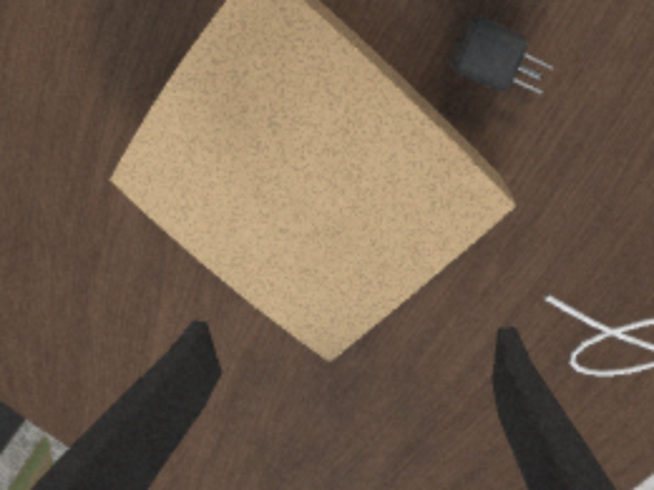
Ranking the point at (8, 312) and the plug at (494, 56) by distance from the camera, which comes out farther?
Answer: the point at (8, 312)
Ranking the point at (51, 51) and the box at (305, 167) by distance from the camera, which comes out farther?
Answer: the point at (51, 51)
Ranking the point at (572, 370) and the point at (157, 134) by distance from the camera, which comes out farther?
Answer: the point at (572, 370)
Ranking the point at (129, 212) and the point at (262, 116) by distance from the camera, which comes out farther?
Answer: the point at (129, 212)
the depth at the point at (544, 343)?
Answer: about 27cm
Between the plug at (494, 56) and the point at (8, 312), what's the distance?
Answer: about 45cm
